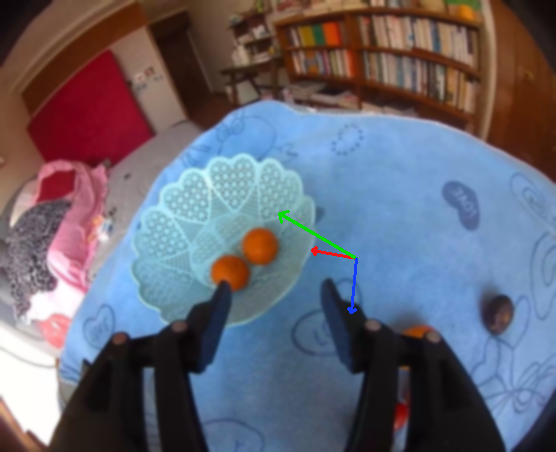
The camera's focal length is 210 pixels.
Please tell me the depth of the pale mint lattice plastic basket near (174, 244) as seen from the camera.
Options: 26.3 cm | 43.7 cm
26.3 cm
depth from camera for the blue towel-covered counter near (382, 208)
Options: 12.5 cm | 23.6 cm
23.6 cm
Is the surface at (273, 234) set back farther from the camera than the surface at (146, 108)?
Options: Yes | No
No
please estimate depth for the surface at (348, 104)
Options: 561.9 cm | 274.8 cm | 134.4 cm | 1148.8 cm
134.4 cm
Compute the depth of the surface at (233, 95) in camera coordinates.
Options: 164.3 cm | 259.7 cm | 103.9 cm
259.7 cm
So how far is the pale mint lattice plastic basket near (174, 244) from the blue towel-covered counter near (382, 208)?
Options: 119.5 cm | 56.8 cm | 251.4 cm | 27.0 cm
27.0 cm
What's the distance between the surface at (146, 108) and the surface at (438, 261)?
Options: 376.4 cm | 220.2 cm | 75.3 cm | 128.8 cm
376.4 cm
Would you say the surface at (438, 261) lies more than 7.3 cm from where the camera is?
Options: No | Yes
Yes
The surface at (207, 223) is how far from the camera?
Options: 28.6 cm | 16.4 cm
28.6 cm
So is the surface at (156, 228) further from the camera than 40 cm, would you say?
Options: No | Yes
No
